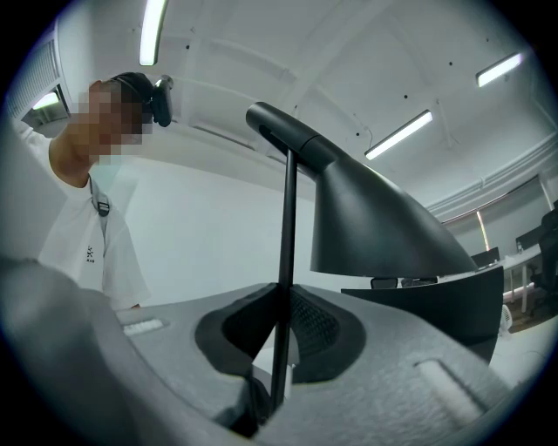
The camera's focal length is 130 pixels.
Question: Would you say the point at 206,131 lies more than 4 ft from where the camera is?
A: No B: Yes
Answer: B

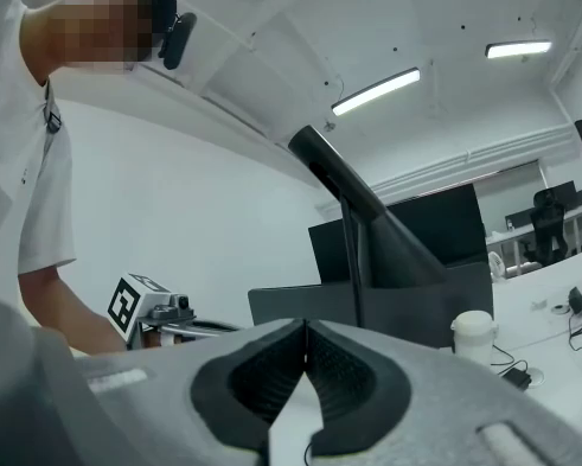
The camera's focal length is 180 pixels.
Question: Would you say the lamp at pixel 362,230 lies more than 2 ft from where the camera is?
A: Yes B: No
Answer: B

